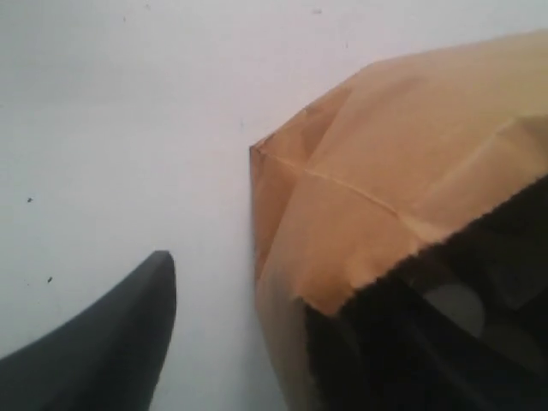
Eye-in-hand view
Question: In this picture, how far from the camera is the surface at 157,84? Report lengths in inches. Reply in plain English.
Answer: Looking through the camera, the surface at 157,84 is about 12.1 inches away.

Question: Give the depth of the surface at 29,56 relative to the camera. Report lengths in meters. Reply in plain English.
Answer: In this image, the depth of the surface at 29,56 is roughly 0.290 meters.

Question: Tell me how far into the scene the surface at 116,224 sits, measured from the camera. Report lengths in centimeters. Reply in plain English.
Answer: From the viewpoint of this photo, the surface at 116,224 is 30.1 centimeters away.

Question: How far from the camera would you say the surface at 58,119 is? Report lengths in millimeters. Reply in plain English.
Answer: From the viewpoint of this photo, the surface at 58,119 is 293 millimeters away.

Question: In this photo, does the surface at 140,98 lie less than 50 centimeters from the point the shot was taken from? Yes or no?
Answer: Yes.

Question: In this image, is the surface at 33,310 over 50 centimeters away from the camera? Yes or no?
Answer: No.

